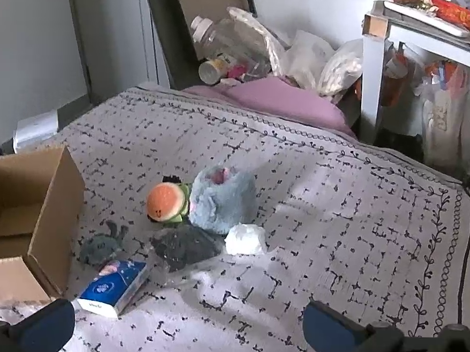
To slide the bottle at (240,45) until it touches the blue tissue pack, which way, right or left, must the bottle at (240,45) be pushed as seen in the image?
Left.
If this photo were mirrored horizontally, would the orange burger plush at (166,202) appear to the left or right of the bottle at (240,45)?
Right.
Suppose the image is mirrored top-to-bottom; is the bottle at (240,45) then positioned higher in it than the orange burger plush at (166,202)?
No.
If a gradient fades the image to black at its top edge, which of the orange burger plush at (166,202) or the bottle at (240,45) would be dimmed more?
The bottle.
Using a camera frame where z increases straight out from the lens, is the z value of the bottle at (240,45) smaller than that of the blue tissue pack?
No.
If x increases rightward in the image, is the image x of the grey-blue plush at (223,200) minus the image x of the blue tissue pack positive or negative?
Positive.
